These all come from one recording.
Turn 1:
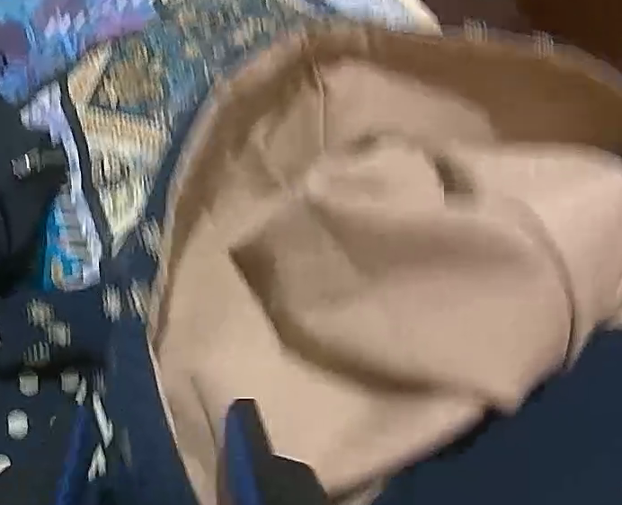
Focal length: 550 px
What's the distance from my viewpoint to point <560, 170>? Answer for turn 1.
0.195 metres
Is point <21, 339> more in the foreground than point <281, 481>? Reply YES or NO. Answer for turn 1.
NO
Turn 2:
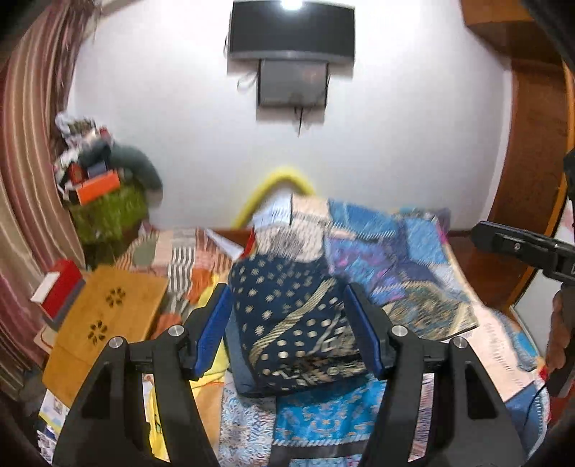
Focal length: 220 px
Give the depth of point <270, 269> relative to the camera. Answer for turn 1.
0.167 metres
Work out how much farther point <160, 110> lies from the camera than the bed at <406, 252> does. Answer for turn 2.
0.402 metres
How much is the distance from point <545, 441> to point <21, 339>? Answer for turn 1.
0.197 metres
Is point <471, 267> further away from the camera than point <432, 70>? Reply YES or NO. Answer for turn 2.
YES
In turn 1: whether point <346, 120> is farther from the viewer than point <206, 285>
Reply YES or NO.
YES
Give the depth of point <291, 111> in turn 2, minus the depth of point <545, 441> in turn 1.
1.018 metres
